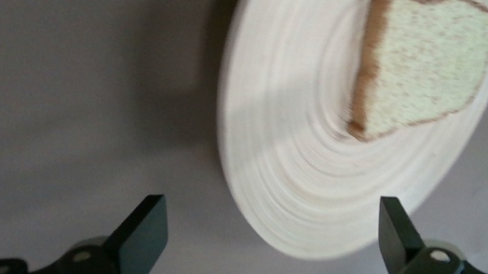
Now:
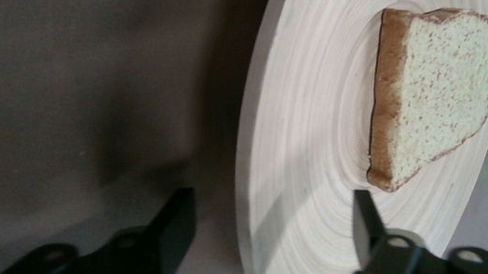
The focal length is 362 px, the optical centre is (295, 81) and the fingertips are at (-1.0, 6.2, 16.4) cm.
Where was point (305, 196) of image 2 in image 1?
[283, 126]
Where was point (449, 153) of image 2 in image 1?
[429, 123]
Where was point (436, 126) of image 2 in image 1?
[416, 95]
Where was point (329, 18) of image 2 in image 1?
out of view
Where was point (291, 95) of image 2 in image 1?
[272, 40]
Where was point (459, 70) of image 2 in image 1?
[445, 49]
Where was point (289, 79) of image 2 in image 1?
[271, 27]
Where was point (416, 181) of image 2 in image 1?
[396, 142]
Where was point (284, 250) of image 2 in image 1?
[259, 165]
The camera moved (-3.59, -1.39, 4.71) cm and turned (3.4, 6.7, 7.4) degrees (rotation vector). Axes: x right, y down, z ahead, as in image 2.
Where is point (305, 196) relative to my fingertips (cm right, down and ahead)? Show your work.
Same point in image 1: (283, 126)
Lens distortion: small
Without the rotation = (283, 126) rotated by (-3.4, -6.7, -7.4) degrees = (248, 152)
Disparity in x = 248 - 305 = -57 px
Pixels from centre = 248 - 295 = -47 px
Depth = (focal length * move right - pixels from centre * move ahead) / disparity = (362 * (-3.59) - (-47) * 4.71) / (-57) = (-1299.58 - (-221.37)) / (-57) = -1078.21 / (-57) = 18.9 cm
Right of the camera = (x - centre x) * depth / focal length = (305 - 295) * 18.9 / 362 = 0.5 cm
Down from the camera = (y - centre y) * depth / focal length = (196 - 81) * 18.9 / 362 = 6.0 cm
From the fingertips = (right, down, depth) - fingertips = (0.5, 6.0, 18.9) - (-1.0, 6.2, 16.4) = (1.5, -0.2, 2.5) cm
Between the fingers? no
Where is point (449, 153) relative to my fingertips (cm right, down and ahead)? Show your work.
Same point in image 1: (429, 123)
Lens distortion: small
Without the rotation = (429, 123) rotated by (-3.4, -6.7, -7.4) degrees = (389, 128)
Disparity in x = 389 - 449 = -60 px
Pixels from centre = 389 - 295 = 94 px
Depth = (focal length * move right - pixels from centre * move ahead) / disparity = (362 * (-3.59) - 94 * 4.71) / (-60) = (-1299.58 - 442.74) / (-60) = -1742.32 / (-60) = 29.0 cm
Right of the camera = (x - centre x) * depth / focal length = (449 - 295) * 29.0 / 362 = 12.3 cm
Down from the camera = (y - centre y) * depth / focal length = (153 - 81) * 29.0 / 362 = 5.8 cm
From the fingertips = (right, down, depth) - fingertips = (12.3, 5.8, 29.0) - (-1.0, 6.2, 16.4) = (13.3, -0.4, 12.6) cm
Between the fingers? no
